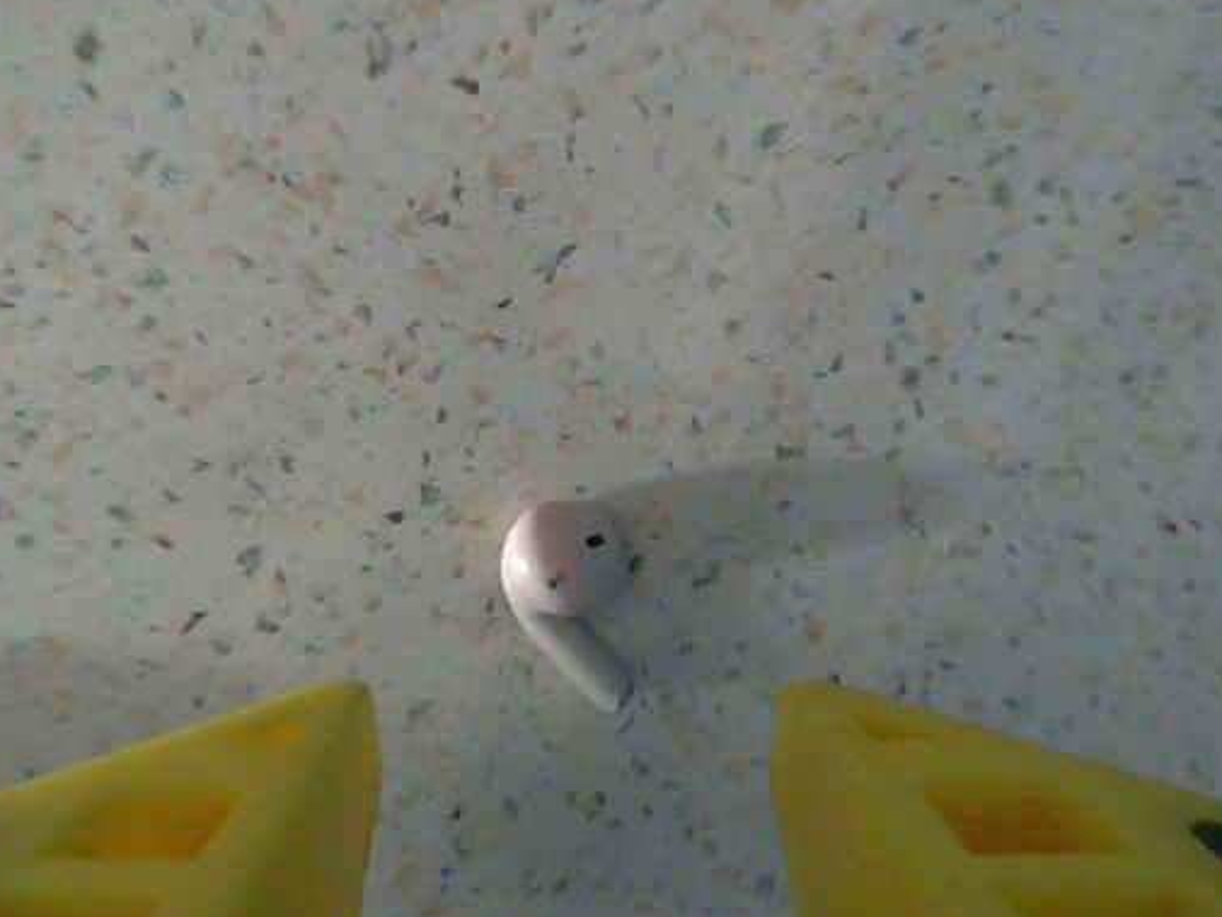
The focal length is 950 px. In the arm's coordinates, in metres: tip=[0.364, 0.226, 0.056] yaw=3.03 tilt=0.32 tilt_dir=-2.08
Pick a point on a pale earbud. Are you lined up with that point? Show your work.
Pale earbud: pixel (562, 564)
Spot straight below the gripper: (536, 581)
Offset right in the picture ≈ 0.003 m
Offset up in the picture ≈ 0.002 m
Picture right, in the arm's axes = (cos(yaw), sin(yaw)) = (cos(3.03), sin(3.03)) = (-0.994, 0.111)
Picture up, in the arm's axes = (-sin(yaw), cos(yaw)) = (-0.111, -0.994)
Move = offset right × picture right + offset up × picture up = 0.003 × (-0.994, 0.111) + 0.002 × (-0.111, -0.994) = (-0.003, -0.002) m
Goal = tip + move = (0.364, 0.226) + (-0.003, -0.002) = (0.361, 0.224) m
Distance to move = √((-0.003)² + (-0.002)²) = 0.004 m
Lined up (within 0.02 m)? 0.004 < 0.02, so yes
